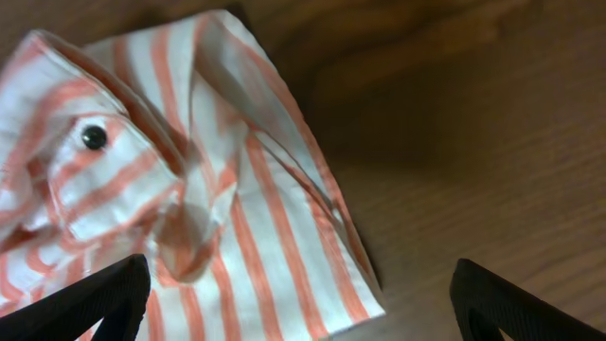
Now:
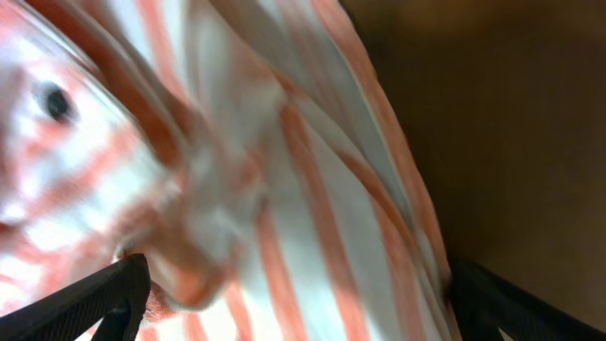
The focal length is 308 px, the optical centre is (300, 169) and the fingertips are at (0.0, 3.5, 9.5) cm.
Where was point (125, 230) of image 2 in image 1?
[141, 222]
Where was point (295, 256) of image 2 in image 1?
[255, 231]
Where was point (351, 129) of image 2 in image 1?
[291, 151]
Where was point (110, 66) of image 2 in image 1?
[134, 112]
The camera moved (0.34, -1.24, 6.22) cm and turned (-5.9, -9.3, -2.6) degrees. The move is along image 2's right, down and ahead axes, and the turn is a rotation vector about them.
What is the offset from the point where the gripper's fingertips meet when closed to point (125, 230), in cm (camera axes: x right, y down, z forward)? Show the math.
In image 1: (141, 222)
Lens distortion: small
Without the rotation = (141, 222) rotated by (5.9, 9.3, 2.6) degrees = (200, 182)
Shift in x = 200 - 125 = 75 px
Pixels from centre = 200 - 300 = -100 px
Depth = (focal length * move right - pixels from centre * move ahead) / shift = (308 * 0.34 - (-100) * 6.22) / 75 = (104.72 - (-622)) / 75 = 726.72 / 75 = 9.7 cm
Right of the camera = (x - centre x) * depth / focal length = (125 - 300) * 9.7 / 308 = -5.5 cm
Down from the camera = (y - centre y) * depth / focal length = (230 - 169) * 9.7 / 308 = 1.9 cm
Offset = (right, down, depth) - fingertips = (-5.5, 1.9, 9.7) - (0.0, 3.5, 9.5) = (-5.5, -1.6, 0.2) cm
Is that point where the fingertips would close? no
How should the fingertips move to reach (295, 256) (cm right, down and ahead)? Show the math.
In image 1: (255, 231)
Lens distortion: small
Without the rotation = (255, 231) rotated by (5.9, 9.3, 2.6) degrees = (304, 197)
Shift in y = 197 - 256 = -59 px
Pixels from centre = 197 - 169 = 28 px
Depth = (focal length * move down - pixels from centre * move ahead) / shift = (308 * (-1.24) - 28 * 6.22) / (-59) = (-381.92 - 174.16) / (-59) = -556.08 / (-59) = 9.4 cm
Right of the camera = (x - centre x) * depth / focal length = (295 - 300) * 9.4 / 308 = -0.2 cm
Down from the camera = (y - centre y) * depth / focal length = (256 - 169) * 9.4 / 308 = 2.7 cm
Offset = (right, down, depth) - fingertips = (-0.2, 2.7, 9.4) - (0.0, 3.5, 9.5) = (-0.2, -0.8, -0.1) cm
Is that point where the fingertips would close? yes
